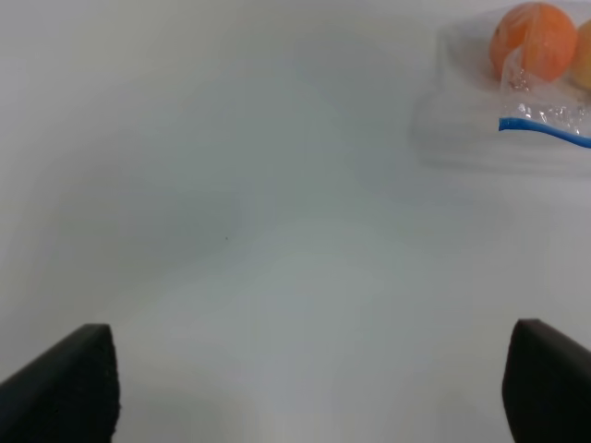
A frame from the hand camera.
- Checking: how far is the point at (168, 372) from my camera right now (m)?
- 0.374 metres
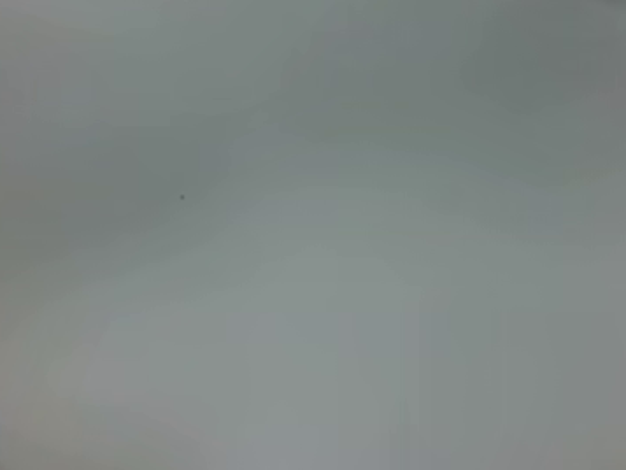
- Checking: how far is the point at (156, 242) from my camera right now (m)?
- 0.404 metres
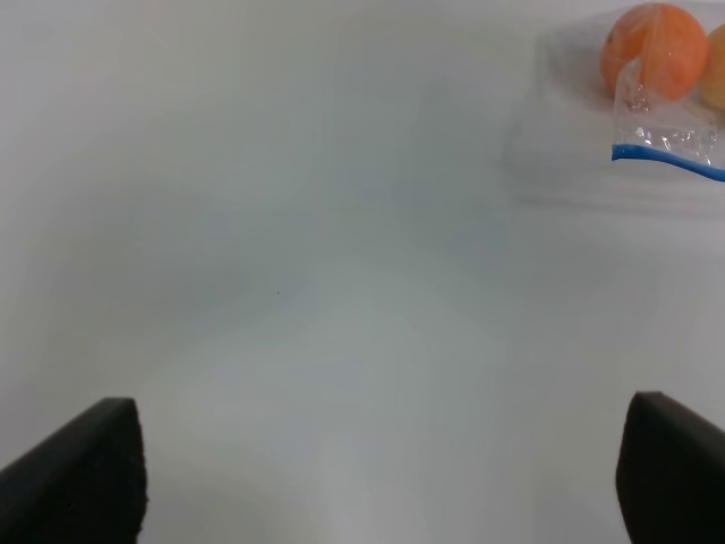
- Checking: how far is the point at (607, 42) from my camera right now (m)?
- 0.452 metres
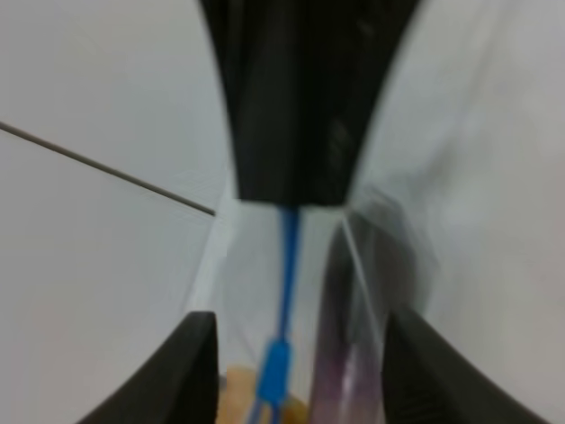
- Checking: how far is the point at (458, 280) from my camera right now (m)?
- 0.347 metres
